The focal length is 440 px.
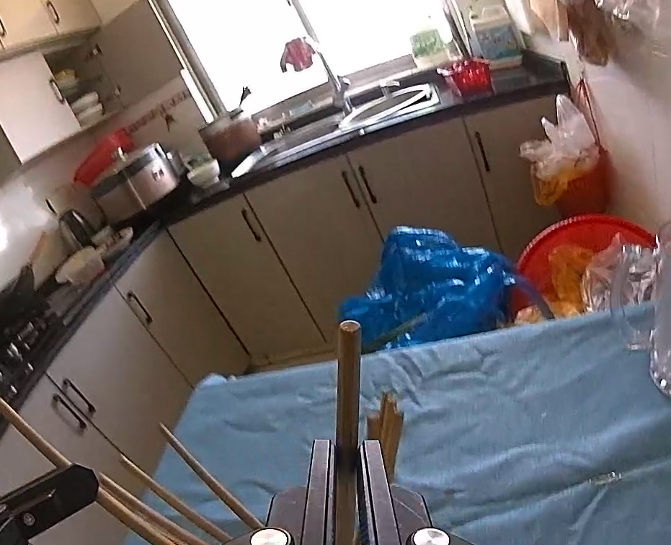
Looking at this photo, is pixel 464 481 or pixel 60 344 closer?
pixel 464 481

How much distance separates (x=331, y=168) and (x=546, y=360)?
1044 millimetres

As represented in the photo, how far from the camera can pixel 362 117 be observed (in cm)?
144.7

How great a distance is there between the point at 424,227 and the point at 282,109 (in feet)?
3.052

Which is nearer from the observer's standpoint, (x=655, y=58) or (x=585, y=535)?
(x=585, y=535)

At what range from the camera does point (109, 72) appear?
5.695 feet

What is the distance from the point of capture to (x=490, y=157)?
1.236 m

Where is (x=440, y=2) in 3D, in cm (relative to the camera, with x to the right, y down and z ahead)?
(40.6, -109.2, 149.5)

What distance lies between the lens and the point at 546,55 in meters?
1.159

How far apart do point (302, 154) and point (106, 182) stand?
73.5cm

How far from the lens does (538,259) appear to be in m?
0.788

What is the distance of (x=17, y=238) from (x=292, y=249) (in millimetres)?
1123

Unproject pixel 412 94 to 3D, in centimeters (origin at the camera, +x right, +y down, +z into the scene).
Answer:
(26.1, -62.3, 143.6)

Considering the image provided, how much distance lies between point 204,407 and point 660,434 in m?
0.557

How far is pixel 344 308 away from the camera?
2.712ft

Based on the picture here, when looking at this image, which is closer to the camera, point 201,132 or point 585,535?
point 585,535

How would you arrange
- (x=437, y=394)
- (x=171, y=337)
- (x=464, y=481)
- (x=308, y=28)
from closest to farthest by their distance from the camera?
(x=464, y=481), (x=437, y=394), (x=171, y=337), (x=308, y=28)

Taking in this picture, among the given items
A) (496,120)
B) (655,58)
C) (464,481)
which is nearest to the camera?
(464,481)

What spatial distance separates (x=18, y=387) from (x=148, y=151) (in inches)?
38.13

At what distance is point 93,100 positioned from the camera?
171.6 centimetres

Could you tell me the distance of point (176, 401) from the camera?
1377mm

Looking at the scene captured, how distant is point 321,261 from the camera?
154.3 centimetres

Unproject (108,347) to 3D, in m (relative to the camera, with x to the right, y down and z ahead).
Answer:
(-0.668, 0.202, 1.166)
